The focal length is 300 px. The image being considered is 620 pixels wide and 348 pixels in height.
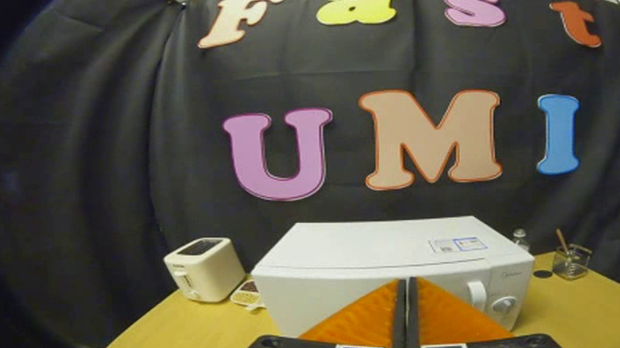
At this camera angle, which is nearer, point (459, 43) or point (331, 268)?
point (331, 268)

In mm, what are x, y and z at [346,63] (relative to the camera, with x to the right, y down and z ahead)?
(78, -323, 697)

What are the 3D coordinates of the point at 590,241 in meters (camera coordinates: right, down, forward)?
(0.874, 0.270, 0.576)

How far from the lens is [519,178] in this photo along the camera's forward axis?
623 mm

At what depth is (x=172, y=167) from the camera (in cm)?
81.3

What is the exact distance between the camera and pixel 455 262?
0.354 meters

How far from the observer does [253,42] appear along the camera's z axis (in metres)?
0.770

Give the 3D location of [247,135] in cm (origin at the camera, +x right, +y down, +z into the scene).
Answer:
(-17.5, -11.6, 77.3)

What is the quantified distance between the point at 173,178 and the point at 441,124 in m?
0.782

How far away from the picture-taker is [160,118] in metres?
0.810

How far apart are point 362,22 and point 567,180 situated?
791 mm

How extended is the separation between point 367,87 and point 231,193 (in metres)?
0.491

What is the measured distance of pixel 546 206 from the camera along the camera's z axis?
1.995ft

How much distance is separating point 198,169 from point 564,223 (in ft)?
3.607

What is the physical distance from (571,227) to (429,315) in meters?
0.884

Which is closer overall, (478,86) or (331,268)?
(331,268)

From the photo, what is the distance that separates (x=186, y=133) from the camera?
2.649ft

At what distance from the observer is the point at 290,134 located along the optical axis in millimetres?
742

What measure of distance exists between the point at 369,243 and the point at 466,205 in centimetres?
34.5

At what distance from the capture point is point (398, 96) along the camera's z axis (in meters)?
0.669
